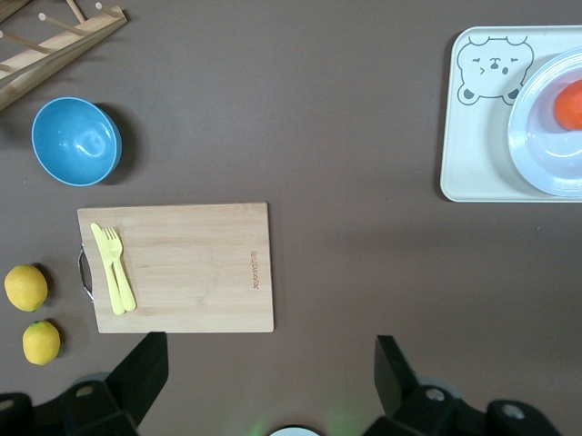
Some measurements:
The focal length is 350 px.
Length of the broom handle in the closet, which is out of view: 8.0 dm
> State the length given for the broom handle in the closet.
8.0 dm
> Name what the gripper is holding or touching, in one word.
Nothing
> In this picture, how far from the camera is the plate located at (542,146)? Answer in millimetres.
563
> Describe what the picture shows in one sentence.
A robot's gripper is above a grey-brown table with kitchen items on it, including a cutting board with yellow cutlery, a blue bowl, two lemons, a wooden rack and a tray with a dish on it.
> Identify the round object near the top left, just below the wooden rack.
It is a blue bowl.
